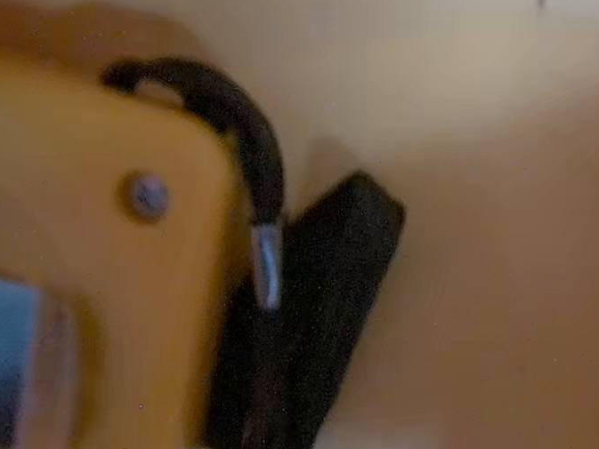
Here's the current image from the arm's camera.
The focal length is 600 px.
The range from the camera to the point at (x=334, y=160) is 8 cm.
From where the picture was taken, the point at (x=207, y=136) is about 8 cm away.
The distance from the camera to the point at (x=505, y=309) is 8 cm.
In camera coordinates, the point at (x=475, y=204) has a depth of 8 cm.
Measured from the camera, the point at (x=331, y=132) is 8 cm away.
The scene depth at the point at (x=52, y=0) is 9 cm.
From the point at (x=207, y=136) to the point at (x=475, y=204) it is 4 cm.
